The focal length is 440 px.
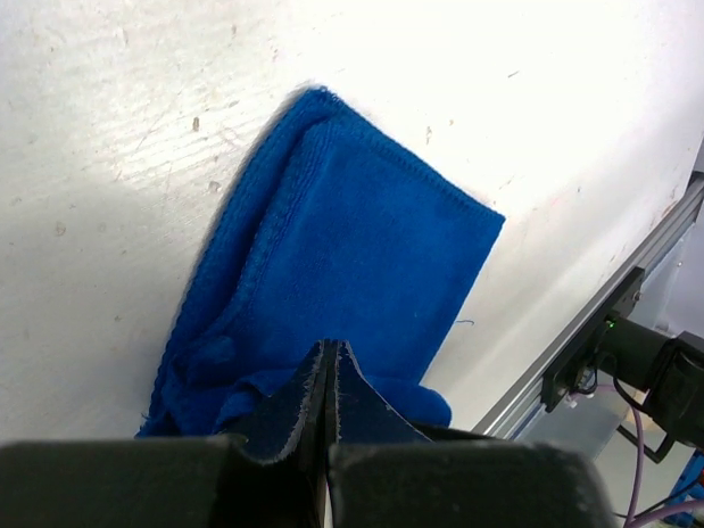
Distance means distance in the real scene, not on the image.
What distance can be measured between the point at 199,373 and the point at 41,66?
97 millimetres

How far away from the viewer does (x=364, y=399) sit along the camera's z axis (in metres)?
0.09

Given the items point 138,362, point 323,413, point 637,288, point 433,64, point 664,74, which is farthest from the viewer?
point 637,288

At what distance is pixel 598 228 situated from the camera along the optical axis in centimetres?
38.2

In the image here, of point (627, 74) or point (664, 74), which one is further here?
point (664, 74)

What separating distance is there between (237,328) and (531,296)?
0.26m

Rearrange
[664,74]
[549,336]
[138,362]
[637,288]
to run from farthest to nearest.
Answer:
[637,288] > [549,336] > [664,74] > [138,362]

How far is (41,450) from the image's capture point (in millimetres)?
33

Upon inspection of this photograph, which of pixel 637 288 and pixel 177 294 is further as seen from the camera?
pixel 637 288

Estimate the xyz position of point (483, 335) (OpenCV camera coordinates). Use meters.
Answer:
(0.092, 0.050, 0.306)

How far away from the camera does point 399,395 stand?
232mm

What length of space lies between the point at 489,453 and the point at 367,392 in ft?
0.22

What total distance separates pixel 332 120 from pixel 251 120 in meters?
0.03

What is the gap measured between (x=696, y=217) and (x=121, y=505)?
2.575ft

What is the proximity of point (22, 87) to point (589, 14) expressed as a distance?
10.37 inches

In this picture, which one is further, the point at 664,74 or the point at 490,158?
the point at 664,74

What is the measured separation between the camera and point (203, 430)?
0.14m

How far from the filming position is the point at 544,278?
1.118 ft

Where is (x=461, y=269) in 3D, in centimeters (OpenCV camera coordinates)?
(5.9, 0.3, 24.0)

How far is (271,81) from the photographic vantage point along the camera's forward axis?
13.3cm

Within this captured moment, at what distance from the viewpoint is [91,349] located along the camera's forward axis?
128mm

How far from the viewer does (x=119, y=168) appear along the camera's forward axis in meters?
0.12

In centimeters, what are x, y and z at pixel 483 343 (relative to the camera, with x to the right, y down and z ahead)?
(9.3, 5.6, 31.2)
